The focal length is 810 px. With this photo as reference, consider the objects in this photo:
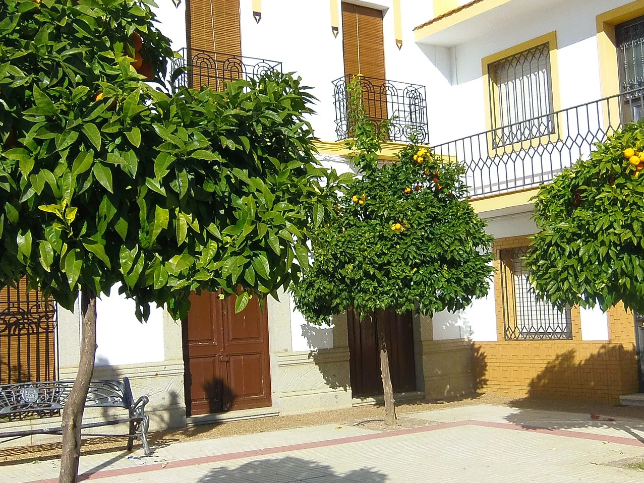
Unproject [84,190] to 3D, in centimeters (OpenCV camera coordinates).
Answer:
(-81, -17, 279)

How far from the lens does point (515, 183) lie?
13442 millimetres

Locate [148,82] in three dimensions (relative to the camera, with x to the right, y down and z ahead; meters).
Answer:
(-0.90, -0.82, 4.22)

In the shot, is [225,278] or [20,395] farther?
[20,395]

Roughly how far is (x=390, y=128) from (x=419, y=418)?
5.20m

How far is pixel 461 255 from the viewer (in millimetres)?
10364

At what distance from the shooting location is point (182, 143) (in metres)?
2.95

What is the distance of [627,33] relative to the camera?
12.4 meters

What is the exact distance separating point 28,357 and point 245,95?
326 inches

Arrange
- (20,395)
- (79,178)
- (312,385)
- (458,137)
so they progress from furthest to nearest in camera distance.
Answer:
(458,137) > (312,385) > (20,395) > (79,178)

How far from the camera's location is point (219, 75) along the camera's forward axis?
1266 centimetres

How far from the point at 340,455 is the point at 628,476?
3.15 meters

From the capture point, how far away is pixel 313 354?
12817 millimetres

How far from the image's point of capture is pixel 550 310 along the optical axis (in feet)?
43.8

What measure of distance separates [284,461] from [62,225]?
21.1 feet

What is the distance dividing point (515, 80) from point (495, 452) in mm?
7686

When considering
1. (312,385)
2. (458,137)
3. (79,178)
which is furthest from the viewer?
(458,137)

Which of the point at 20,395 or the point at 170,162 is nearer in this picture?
the point at 170,162

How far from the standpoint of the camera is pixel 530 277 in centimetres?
818

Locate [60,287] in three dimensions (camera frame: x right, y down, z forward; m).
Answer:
(-0.98, 0.17, 3.06)

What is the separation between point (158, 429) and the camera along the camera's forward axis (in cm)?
1138

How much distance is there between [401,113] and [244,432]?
6569 mm
